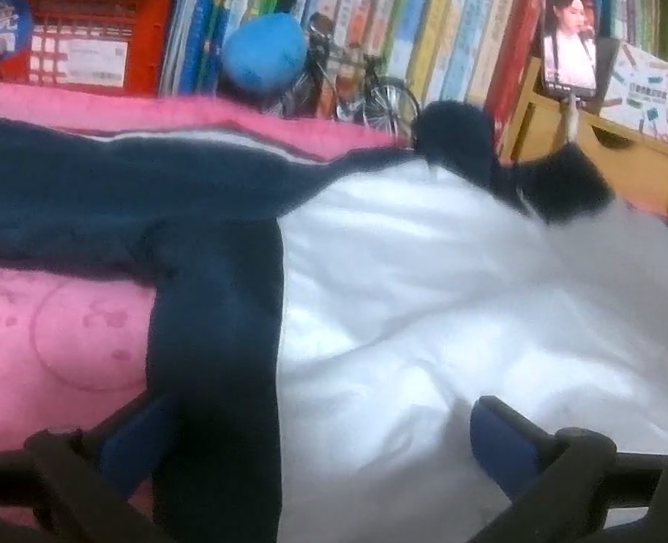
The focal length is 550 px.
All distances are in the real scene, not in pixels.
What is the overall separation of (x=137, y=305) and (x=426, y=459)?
0.395 feet

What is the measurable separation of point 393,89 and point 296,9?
0.409 ft

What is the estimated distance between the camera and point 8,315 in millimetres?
173

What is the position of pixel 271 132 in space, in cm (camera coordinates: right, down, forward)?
(-5.2, -11.5, 44.1)

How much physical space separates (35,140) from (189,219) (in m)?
0.145

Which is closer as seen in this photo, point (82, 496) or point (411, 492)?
point (82, 496)

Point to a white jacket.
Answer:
[473,298]

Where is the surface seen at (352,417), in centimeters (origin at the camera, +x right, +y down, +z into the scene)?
(0.5, 4.3, 15.8)

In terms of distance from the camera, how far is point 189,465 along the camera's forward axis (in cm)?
13.3

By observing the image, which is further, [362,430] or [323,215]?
[323,215]

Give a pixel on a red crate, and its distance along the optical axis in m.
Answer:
(40, 12), 0.404 m

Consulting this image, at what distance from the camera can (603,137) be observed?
54.6cm

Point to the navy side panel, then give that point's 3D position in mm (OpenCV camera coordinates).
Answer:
[216,350], at (-36, 24, 163)

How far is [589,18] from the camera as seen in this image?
51.8cm

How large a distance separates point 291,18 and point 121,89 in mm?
166

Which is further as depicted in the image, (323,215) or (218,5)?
(218,5)

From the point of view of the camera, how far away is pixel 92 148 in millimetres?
300

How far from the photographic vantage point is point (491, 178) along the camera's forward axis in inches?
15.56

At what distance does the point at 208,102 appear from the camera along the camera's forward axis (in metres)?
0.468

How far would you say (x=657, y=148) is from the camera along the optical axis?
21.87 inches
